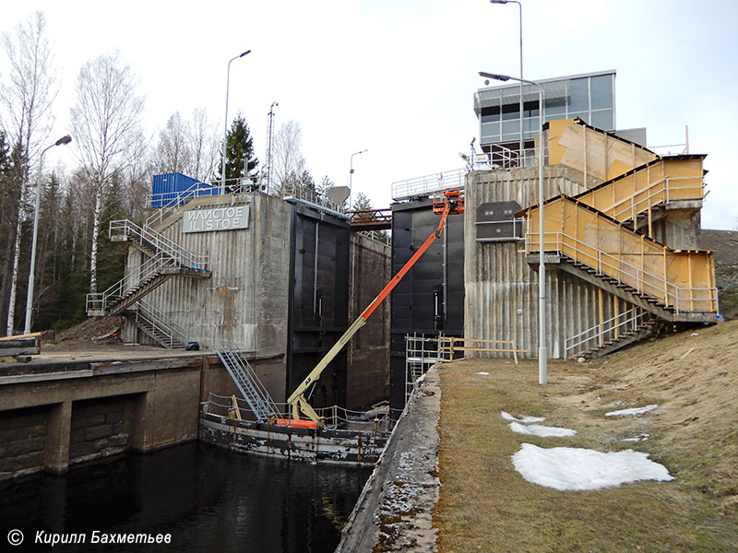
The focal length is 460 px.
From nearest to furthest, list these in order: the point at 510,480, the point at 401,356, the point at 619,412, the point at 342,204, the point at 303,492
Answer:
the point at 510,480, the point at 619,412, the point at 303,492, the point at 401,356, the point at 342,204

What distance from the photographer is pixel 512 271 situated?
65.7 ft

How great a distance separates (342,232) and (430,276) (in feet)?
29.1

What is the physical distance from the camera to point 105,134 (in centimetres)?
3080

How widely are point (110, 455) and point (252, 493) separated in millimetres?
6451

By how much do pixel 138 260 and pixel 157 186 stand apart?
15.5 ft

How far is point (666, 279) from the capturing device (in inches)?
658

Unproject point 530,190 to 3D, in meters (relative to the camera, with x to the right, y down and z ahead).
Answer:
(7.17, -3.82, 20.22)

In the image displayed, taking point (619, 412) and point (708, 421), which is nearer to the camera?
point (708, 421)

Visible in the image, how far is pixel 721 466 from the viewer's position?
4859 millimetres

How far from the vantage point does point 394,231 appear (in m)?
25.0

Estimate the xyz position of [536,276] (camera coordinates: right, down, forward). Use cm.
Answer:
(717, 2, 1953)

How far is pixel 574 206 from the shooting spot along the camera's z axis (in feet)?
58.3

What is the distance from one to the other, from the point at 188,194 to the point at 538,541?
27.9 meters

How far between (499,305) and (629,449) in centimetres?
1404

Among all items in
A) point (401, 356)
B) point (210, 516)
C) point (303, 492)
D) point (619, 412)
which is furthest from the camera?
point (401, 356)

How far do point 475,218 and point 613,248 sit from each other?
5.81 meters

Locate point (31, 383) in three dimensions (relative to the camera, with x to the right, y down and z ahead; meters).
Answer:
(-10.73, 3.42, 14.52)

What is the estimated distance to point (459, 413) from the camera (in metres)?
8.66

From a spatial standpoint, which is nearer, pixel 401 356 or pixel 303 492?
pixel 303 492

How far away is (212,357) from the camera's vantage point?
21766 millimetres

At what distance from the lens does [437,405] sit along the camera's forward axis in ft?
30.9

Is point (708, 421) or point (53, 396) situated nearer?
point (708, 421)
